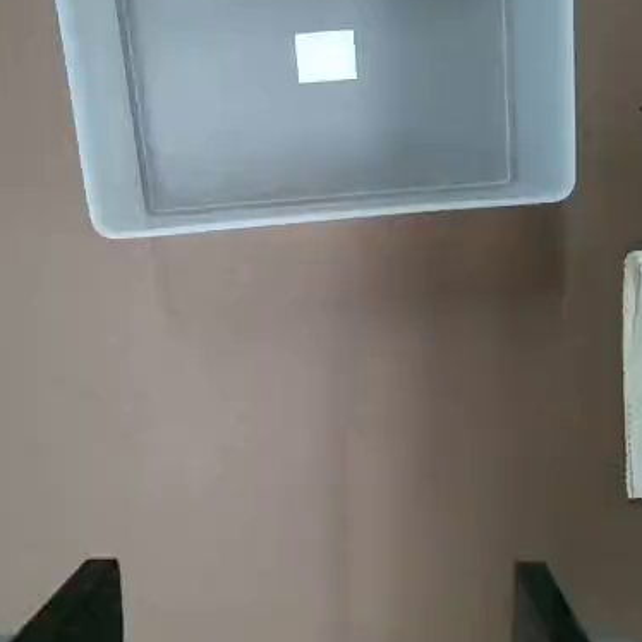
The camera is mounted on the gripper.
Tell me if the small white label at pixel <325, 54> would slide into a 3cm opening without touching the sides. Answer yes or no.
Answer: No
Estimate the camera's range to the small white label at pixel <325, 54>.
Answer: 0.52m
